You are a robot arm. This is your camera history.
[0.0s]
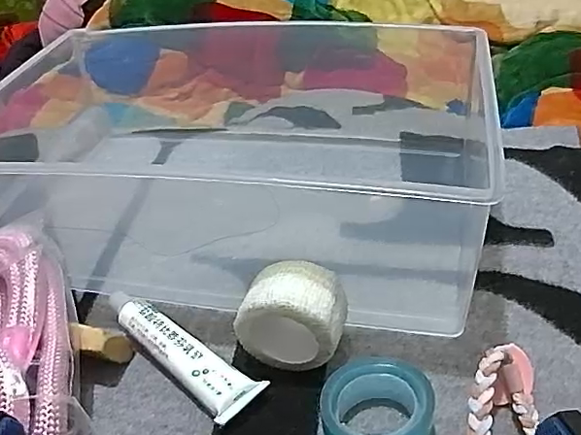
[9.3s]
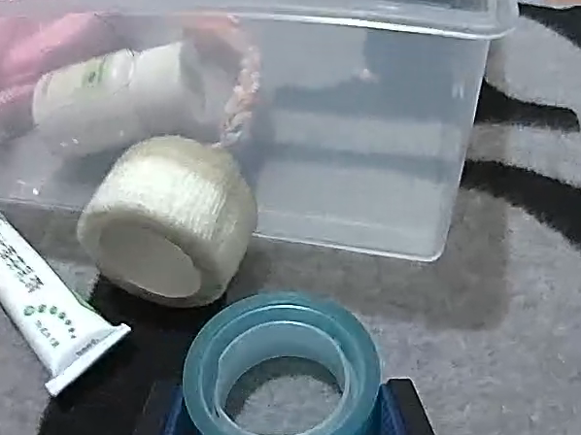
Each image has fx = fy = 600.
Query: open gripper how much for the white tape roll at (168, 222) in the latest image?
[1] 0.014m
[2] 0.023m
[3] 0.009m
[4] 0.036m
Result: [4] 0.036m
